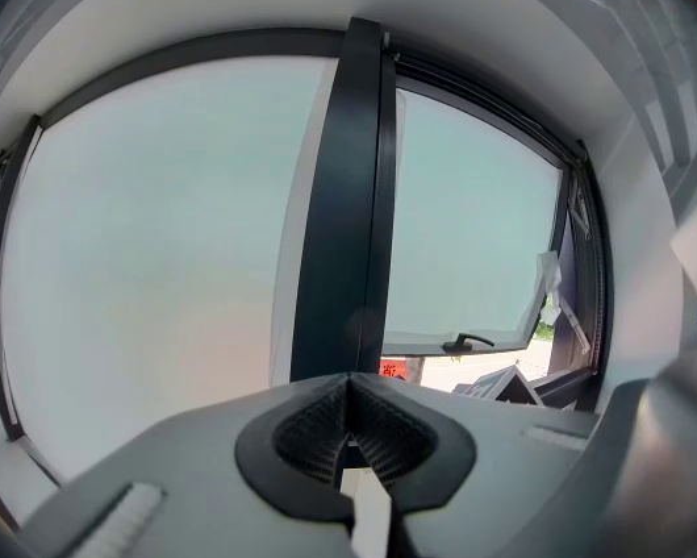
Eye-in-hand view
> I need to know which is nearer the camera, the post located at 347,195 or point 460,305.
Closer: the post located at 347,195
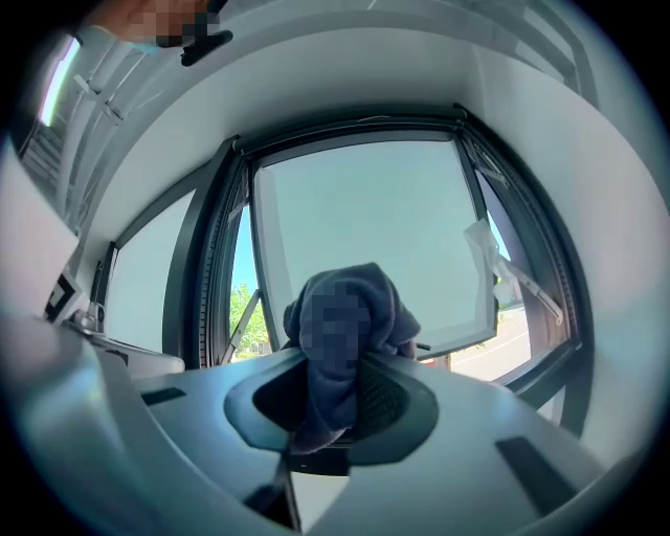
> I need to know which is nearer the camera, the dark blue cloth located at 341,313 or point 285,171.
Closer: the dark blue cloth located at 341,313
